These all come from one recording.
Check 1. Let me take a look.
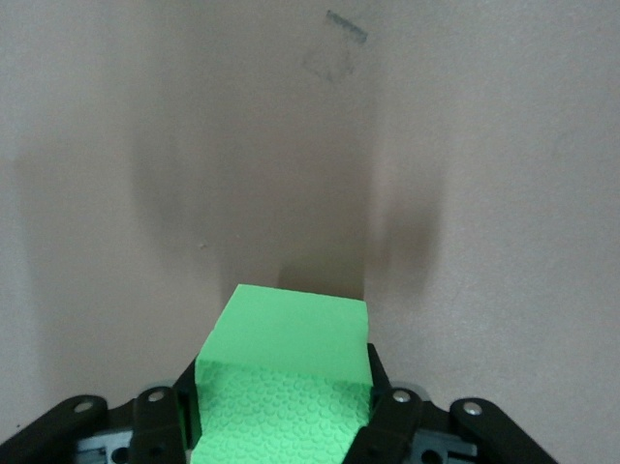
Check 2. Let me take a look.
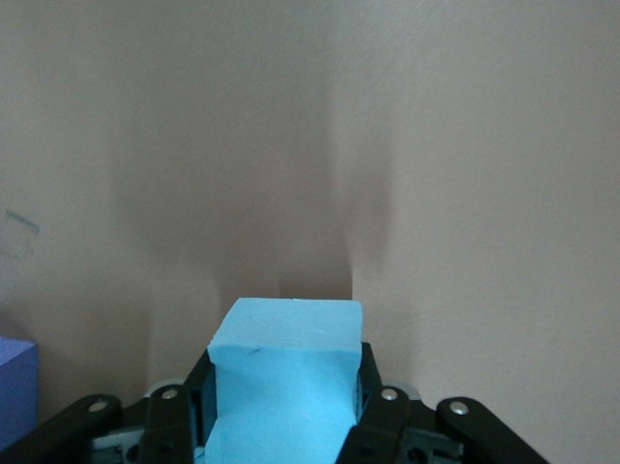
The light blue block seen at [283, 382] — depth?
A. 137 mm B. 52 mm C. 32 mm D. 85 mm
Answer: A
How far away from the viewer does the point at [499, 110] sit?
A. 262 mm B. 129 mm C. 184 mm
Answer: C
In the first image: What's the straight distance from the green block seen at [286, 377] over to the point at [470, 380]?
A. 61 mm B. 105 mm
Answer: B
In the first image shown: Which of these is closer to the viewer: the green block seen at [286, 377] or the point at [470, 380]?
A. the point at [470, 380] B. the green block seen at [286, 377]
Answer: B
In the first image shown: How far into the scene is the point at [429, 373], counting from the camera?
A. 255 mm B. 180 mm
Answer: B
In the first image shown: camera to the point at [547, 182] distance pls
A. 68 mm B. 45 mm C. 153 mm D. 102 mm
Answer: C
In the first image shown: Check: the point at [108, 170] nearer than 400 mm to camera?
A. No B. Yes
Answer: B
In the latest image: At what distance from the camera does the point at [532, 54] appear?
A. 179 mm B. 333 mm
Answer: A
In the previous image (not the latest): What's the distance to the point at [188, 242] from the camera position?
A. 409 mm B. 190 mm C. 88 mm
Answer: B
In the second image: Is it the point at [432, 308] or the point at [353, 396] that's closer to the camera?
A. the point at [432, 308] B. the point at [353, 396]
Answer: B
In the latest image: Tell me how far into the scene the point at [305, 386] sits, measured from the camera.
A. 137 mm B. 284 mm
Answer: A
